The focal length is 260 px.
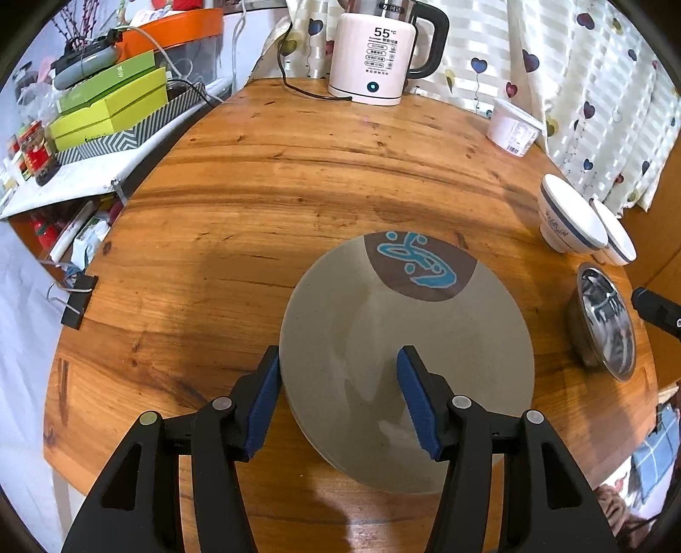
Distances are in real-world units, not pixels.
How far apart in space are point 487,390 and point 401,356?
0.059 metres

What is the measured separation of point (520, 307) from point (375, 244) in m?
0.144

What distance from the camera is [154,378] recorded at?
0.413 feet

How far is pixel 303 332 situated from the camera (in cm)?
12.0

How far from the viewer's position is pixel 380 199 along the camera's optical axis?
229 millimetres

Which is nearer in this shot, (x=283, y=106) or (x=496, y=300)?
(x=496, y=300)

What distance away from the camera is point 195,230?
0.620 ft

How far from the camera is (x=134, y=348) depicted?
0.435 feet

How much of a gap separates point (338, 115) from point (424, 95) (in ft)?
1.090

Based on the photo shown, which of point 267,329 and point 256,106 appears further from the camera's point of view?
point 256,106

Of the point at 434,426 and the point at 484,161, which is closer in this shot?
the point at 434,426

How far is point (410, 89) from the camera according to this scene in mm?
479

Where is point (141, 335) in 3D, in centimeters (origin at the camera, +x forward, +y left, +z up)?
(13.8, 13.4, -3.4)

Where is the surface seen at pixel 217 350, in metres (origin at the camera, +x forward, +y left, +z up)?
(0.143, 0.073, -0.039)

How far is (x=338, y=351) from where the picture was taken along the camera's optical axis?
4.81 inches

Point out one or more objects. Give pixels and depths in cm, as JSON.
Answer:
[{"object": "grey plate", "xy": [361, 354], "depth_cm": 12.5}]

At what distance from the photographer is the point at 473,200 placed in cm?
25.3

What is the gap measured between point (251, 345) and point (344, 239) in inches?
4.08
